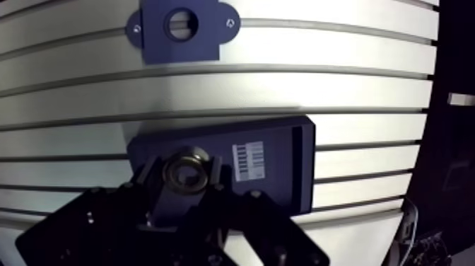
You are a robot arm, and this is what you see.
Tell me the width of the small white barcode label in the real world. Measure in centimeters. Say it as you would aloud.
Four centimetres.
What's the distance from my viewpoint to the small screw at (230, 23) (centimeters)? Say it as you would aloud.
Twenty-six centimetres.
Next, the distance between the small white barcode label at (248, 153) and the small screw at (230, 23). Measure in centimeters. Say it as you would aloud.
Fifteen centimetres.
